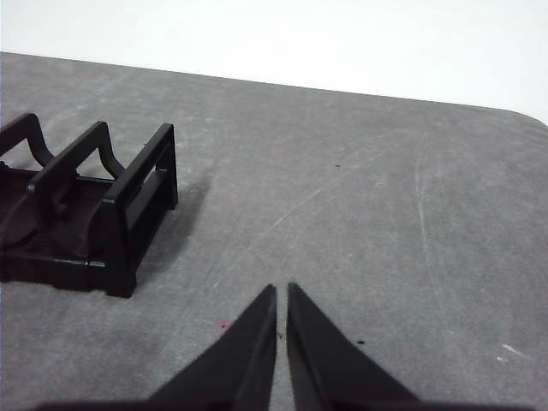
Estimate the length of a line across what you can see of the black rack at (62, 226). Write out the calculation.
Physical span ≈ 12.2 cm
Edges: (79, 289), (91, 127)
Apparent span = √((91 − 79)² + (289 − 127)²) = 162 px
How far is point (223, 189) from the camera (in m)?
0.388
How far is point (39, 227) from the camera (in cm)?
23.6
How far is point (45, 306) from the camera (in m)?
0.250
